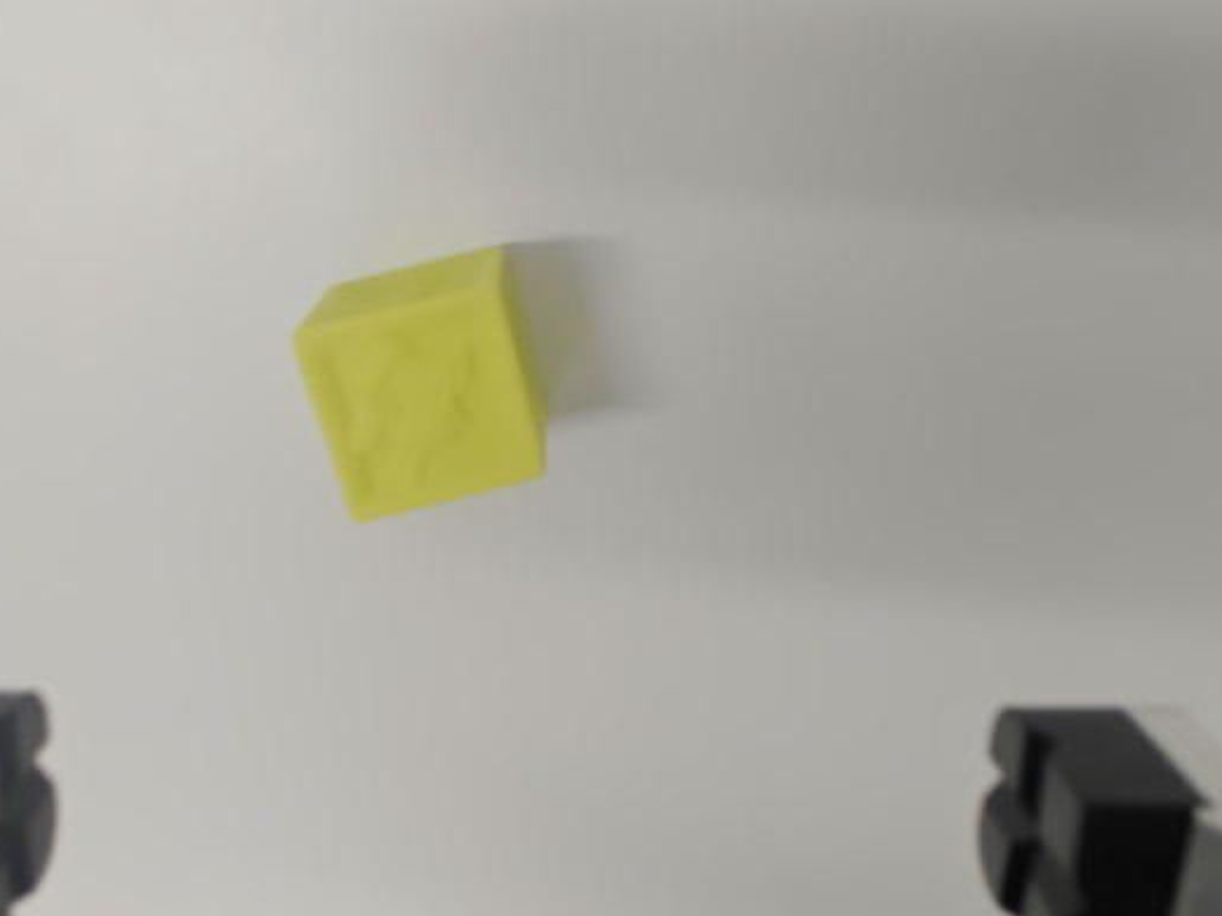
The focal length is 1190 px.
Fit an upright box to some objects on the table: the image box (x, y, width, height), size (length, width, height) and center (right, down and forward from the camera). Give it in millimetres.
- yellow cube: [294, 247, 252, 273], [56, 55, 58], [-48, -25, 326] mm

